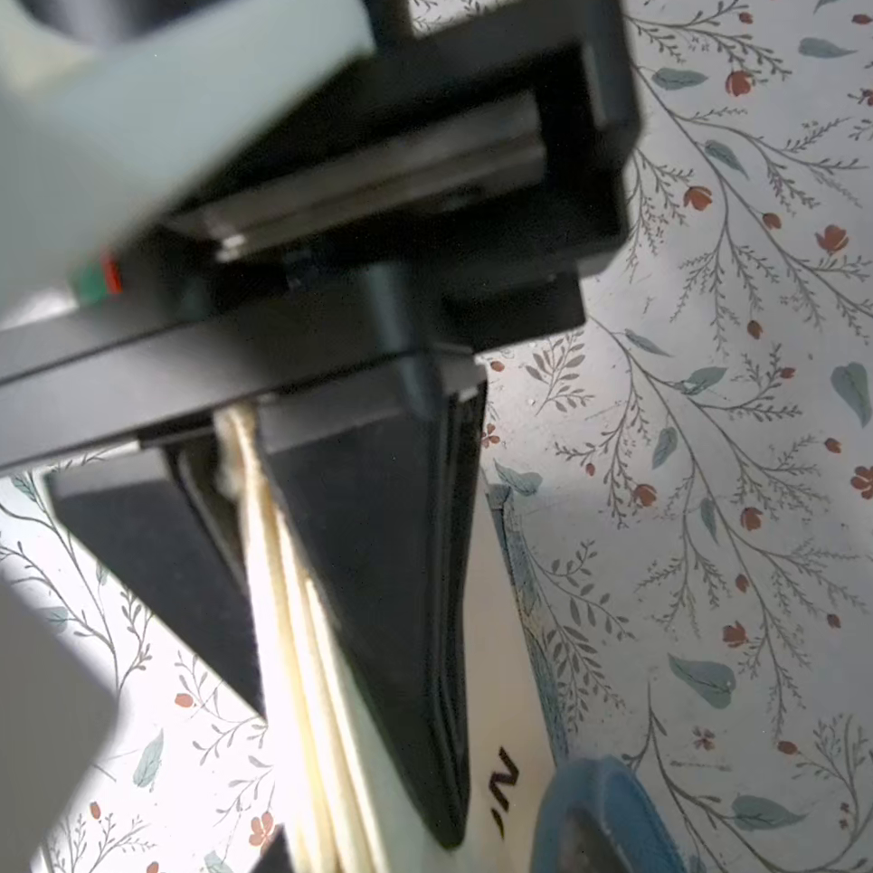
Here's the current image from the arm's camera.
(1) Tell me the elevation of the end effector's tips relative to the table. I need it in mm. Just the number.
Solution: 222
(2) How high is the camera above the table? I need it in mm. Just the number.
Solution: 325
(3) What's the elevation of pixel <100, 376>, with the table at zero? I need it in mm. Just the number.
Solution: 267
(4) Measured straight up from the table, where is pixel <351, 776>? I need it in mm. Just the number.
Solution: 247
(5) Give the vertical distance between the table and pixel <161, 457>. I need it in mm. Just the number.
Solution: 260
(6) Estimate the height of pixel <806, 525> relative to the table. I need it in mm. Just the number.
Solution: 0
